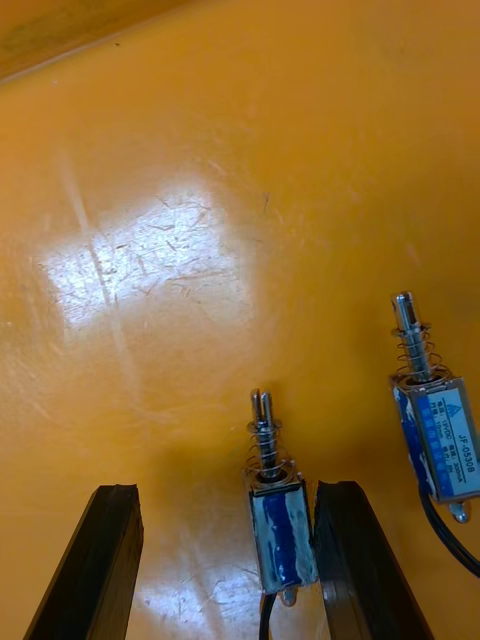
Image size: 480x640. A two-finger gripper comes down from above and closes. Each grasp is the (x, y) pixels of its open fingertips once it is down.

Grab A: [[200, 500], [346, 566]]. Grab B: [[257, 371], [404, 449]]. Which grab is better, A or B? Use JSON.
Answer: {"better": "A", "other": "misses"}

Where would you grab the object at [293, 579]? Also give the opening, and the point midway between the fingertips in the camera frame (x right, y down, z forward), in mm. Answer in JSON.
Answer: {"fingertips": [[211, 511], [344, 515]], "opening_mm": 38, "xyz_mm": [13, 59, 113]}

